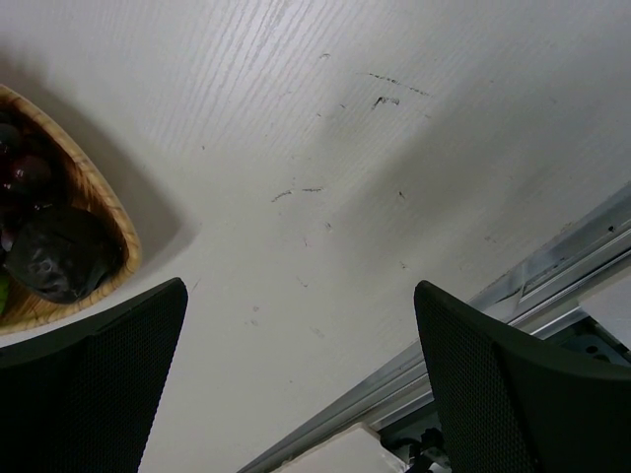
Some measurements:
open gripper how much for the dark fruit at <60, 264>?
5.6 cm, roughly.
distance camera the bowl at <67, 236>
The camera is 23.1 cm from the bowl at <67, 236>.
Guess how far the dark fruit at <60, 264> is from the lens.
It's 22.6 cm away.
